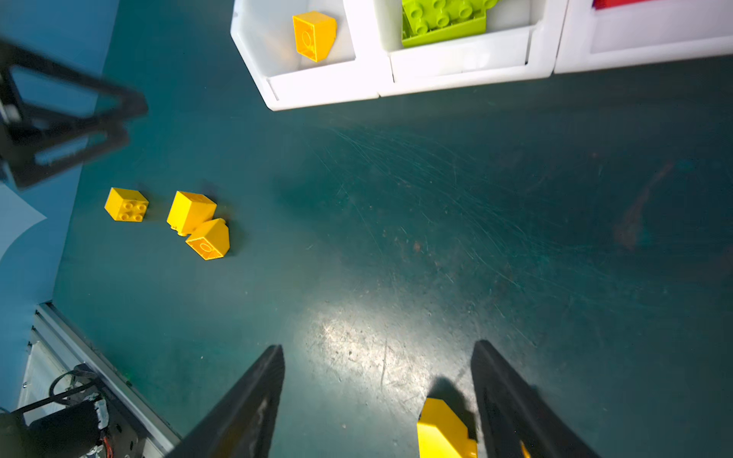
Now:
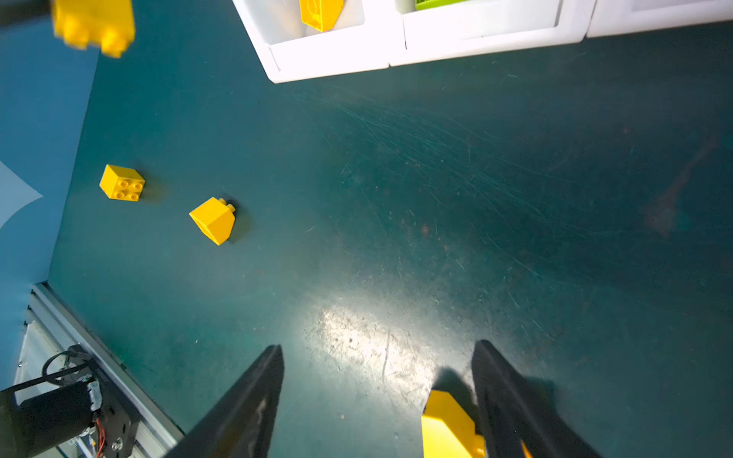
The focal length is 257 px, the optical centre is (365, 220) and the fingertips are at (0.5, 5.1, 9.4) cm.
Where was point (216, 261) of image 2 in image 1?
[219, 279]
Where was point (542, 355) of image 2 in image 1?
[527, 362]
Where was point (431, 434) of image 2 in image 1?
[427, 440]
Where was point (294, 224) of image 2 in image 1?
[293, 243]
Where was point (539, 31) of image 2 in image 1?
[512, 68]
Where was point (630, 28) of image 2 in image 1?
[591, 67]
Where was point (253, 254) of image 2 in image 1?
[254, 271]
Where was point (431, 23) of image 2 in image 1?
[417, 60]
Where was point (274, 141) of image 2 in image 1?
[273, 164]
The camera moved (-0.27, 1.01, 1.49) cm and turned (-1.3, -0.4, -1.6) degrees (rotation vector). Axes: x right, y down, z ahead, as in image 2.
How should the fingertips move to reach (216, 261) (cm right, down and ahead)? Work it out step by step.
In image 1: (219, 279)
Lens distortion: small
With the camera's turn undone = (219, 279) rotated by (1.3, 0.4, 1.6) degrees = (221, 269)
Shift in y = 269 − 261 = 8 px, too small to triangulate
Estimated depth ≈ 29.5 cm
Right of the camera ≈ -17.1 cm
Down from the camera ≈ 4.4 cm
Offset = (right, down, depth) − fingertips = (-17.1, 4.4, 29.5) − (0.5, 5.1, 9.4) = (-17.6, -0.7, 20.1) cm
Is that point where the fingertips would close? no
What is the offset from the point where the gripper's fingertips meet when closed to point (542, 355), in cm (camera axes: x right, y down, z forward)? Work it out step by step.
In image 1: (527, 362)
Lens distortion: small
With the camera's turn undone = (527, 362) rotated by (1.3, 0.4, 1.6) degrees = (524, 360)
Shift in x = 524 − 542 = -18 px
Pixels from centre = 524 − 365 = 159 px
Depth = (focal length × move right − pixels from centre × move ahead) ÷ shift = (257 × (-0.27) − 159 × 1.49) ÷ (-18) = (-69.39 − 236.91) ÷ (-18) = -306.3 ÷ (-18) = 17.0 cm
Right of the camera ≈ 11.7 cm
Down from the camera ≈ 8.4 cm
Offset = (right, down, depth) − fingertips = (11.7, 8.4, 17.0) − (0.5, 5.1, 9.4) = (11.2, 3.3, 7.6) cm
Is that point where the fingertips would close? no
